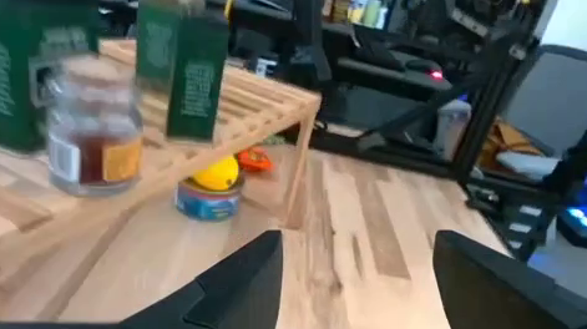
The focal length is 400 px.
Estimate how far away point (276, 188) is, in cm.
60.3
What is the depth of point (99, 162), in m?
0.191
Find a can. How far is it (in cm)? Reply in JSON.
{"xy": [203, 205], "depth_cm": 48.1}
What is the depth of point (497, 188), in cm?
81.6
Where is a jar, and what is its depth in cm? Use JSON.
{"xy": [92, 112], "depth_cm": 18.2}
